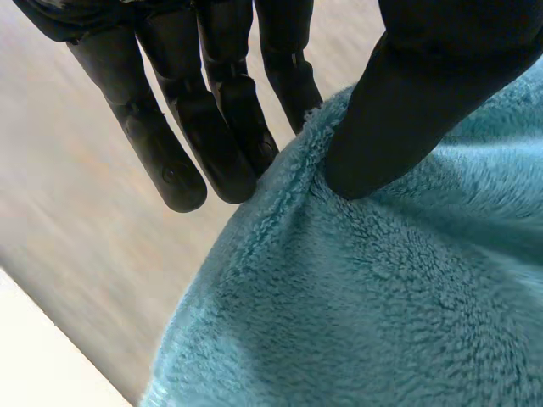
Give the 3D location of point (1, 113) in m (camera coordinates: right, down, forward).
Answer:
(-0.466, -0.160, 0.568)

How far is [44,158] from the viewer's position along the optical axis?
57.3cm

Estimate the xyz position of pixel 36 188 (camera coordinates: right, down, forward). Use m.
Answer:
(-0.408, -0.031, 0.570)

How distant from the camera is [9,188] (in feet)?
1.855

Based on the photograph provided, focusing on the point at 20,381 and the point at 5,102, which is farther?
the point at 5,102

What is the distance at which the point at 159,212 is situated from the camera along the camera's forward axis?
592 mm

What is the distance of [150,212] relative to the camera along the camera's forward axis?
590mm

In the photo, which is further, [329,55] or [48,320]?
[329,55]

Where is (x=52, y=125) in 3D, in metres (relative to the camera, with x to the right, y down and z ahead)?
(-0.385, -0.141, 0.577)

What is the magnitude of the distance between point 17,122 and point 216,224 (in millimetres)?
385

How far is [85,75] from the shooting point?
588mm

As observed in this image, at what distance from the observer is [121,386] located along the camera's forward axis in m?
0.571

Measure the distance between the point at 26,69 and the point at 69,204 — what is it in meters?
0.247

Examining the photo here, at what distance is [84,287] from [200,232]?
0.219m

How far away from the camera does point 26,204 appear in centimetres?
56.7

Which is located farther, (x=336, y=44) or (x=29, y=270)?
(x=336, y=44)

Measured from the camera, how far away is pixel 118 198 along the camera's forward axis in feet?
1.918

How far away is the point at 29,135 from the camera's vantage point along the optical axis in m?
0.572

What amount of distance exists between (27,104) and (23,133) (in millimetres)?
51

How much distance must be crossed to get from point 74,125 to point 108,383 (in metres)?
0.448

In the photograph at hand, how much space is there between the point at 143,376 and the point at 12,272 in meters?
0.286
